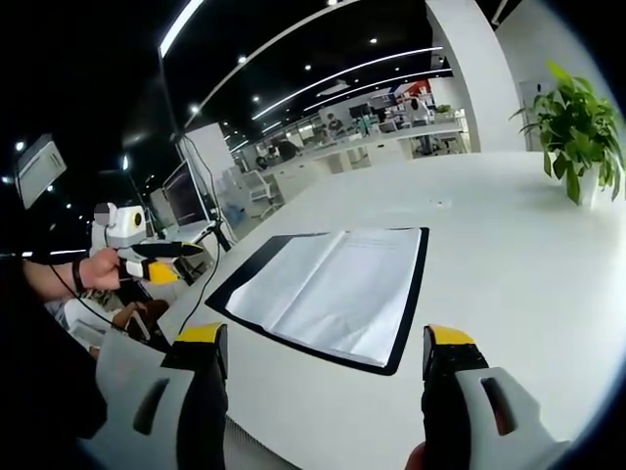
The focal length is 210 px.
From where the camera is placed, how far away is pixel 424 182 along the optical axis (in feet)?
2.075

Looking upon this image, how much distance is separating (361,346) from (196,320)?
41.0cm

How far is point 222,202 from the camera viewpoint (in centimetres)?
391.6

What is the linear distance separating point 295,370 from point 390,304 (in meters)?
0.161

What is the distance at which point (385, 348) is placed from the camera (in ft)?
0.709

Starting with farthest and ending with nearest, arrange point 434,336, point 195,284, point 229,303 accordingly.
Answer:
1. point 195,284
2. point 229,303
3. point 434,336

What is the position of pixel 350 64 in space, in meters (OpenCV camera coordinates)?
(0.696, -4.095, 3.505)

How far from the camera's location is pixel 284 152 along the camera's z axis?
4.566 metres

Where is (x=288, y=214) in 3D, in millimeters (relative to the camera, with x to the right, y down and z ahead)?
(-135, -102, 845)

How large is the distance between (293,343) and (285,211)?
69.8 cm

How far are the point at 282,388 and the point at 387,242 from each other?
1.078ft

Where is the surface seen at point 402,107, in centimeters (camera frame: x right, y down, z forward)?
(185.2, -300.0, 373.1)

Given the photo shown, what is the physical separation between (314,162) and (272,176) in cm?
85.9

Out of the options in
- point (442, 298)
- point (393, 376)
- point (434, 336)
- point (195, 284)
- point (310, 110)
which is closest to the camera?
point (434, 336)

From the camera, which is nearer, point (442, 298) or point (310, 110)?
point (442, 298)

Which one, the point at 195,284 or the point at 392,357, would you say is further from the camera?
the point at 195,284

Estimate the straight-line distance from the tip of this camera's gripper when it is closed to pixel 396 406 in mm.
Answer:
140

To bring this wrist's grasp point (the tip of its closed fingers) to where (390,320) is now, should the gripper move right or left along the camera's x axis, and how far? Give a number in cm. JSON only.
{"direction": "right", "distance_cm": 8.7}

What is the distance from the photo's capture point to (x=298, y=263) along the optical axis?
0.470m

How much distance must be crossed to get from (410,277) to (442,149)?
172.38 inches

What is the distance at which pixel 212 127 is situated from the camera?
12.985 ft

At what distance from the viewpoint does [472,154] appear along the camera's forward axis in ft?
2.444

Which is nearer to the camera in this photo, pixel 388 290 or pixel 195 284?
pixel 388 290

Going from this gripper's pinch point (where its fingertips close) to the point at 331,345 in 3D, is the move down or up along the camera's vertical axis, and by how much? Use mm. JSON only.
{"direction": "down", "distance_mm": 75}

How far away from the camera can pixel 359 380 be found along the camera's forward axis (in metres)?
0.200

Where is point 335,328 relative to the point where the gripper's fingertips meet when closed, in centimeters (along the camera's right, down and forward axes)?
(1.7, 6.1, 14.1)

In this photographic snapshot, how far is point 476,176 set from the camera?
0.534 meters
